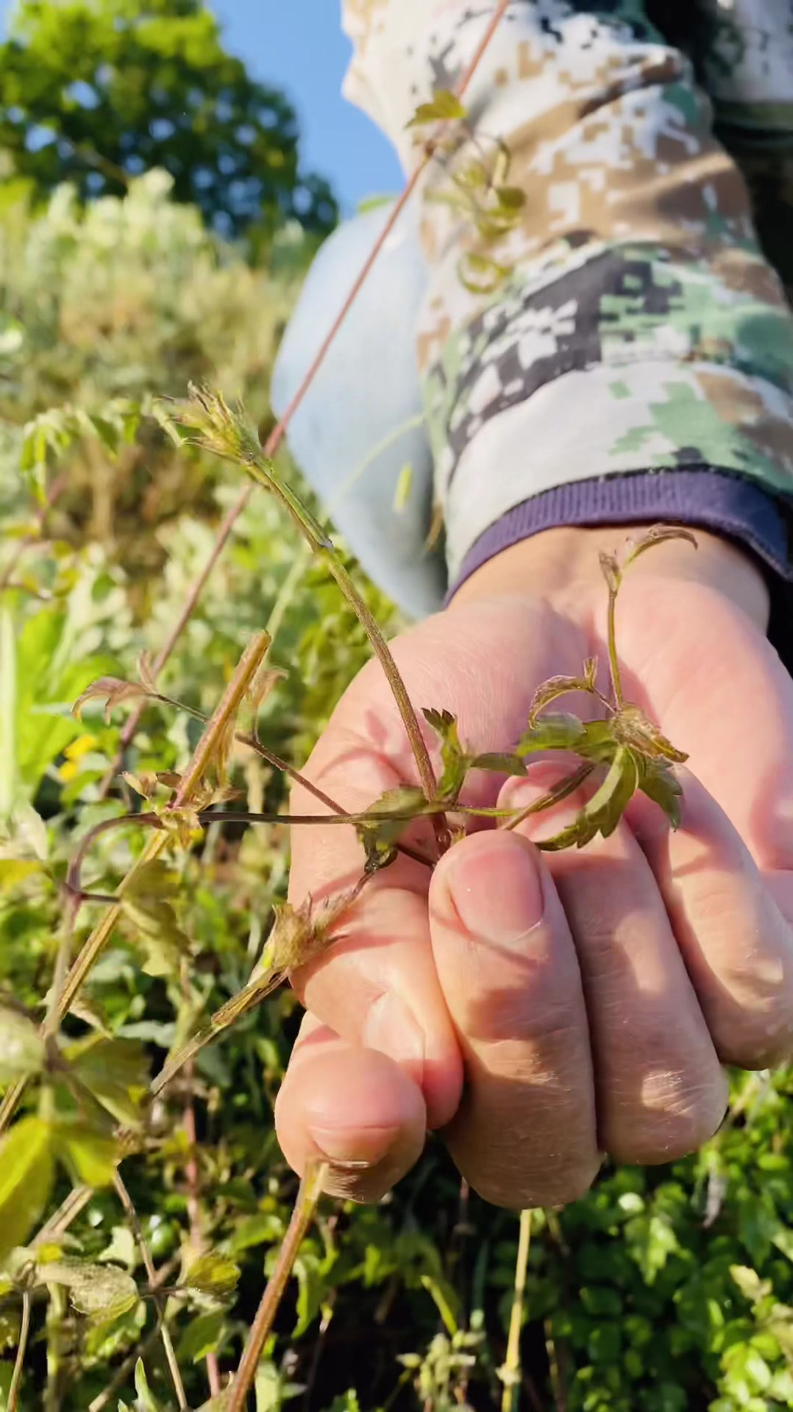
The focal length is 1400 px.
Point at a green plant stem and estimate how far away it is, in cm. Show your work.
Pixel: (351, 596)
Edge pixels: (249, 443), (432, 794)
Size in the image = √((432 − 249)² + (794 − 443)²) = 396 px
Actual size ≈ 5.8 cm
Depth = focal length × actual size / size in the image = 1400 × 5.8 / 396 = 20.5 cm
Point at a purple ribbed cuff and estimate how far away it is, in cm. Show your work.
Pixel: (646, 503)
Edge pixels: (477, 540), (782, 509)
Size in the image = √((782 − 477)² + (540 − 509)²) = 307 px
Actual size ≈ 7.6 cm
Depth = focal length × actual size / size in the image = 1400 × 7.6 / 307 = 34.7 cm
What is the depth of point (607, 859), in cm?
23.2
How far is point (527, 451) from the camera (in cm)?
37.2
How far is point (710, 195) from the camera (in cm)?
41.1
